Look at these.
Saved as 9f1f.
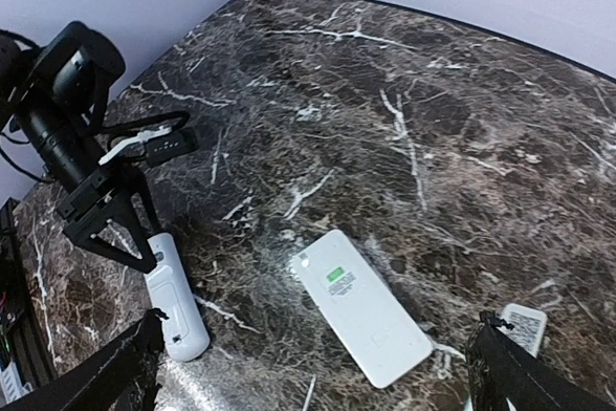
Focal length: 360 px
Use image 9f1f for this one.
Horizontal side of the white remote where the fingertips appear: right
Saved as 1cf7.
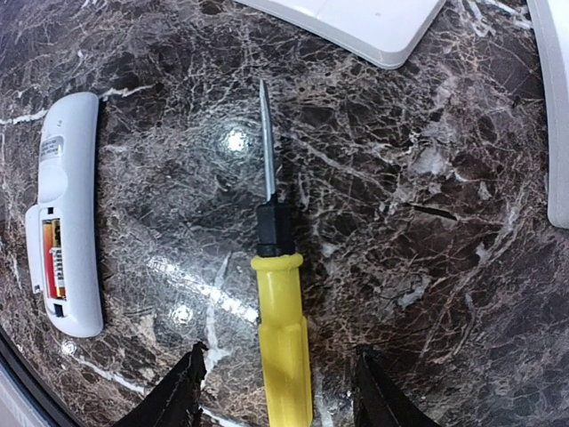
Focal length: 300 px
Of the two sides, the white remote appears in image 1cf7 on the left.
